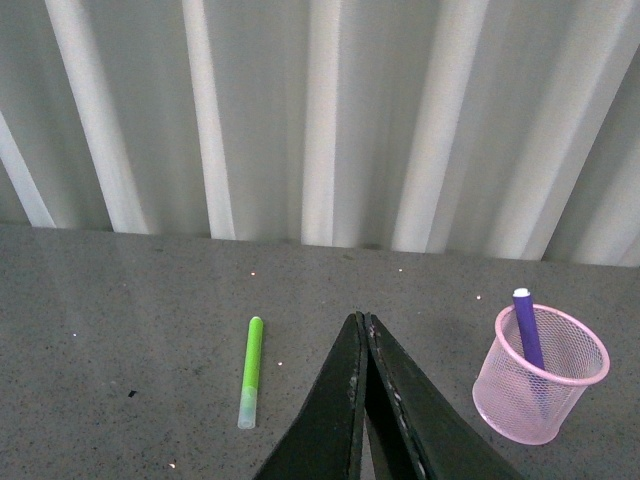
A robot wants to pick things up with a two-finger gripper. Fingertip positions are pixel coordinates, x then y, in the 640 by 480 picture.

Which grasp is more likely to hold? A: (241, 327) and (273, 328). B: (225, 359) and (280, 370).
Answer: B

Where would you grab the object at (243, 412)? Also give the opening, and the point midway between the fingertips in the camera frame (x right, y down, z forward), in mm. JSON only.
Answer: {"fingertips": [[235, 368], [270, 368]], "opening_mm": 36, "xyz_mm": [-70, 129, 416]}

